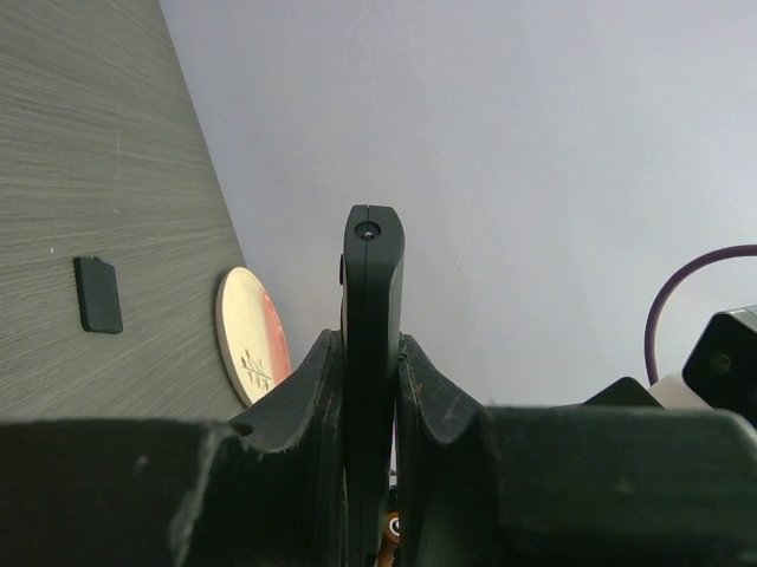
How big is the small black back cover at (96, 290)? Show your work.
Real size ~ 5.9 cm
Edges: (92, 257), (103, 332)
Size in pixels = sqrt((103 - 92)**2 + (332 - 257)**2) = 76 px
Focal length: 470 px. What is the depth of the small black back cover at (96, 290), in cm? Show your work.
Depth = focal length * real size / size in pixels = 470 * 5.9 / 76 = 36.5 cm
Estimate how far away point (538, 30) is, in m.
0.668
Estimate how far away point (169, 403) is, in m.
0.404
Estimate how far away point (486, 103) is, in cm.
68.9
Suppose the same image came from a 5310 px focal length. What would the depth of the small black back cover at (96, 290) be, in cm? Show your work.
Depth = focal length * real size / size in pixels = 5310 * 5.9 / 76 = 412.2 cm
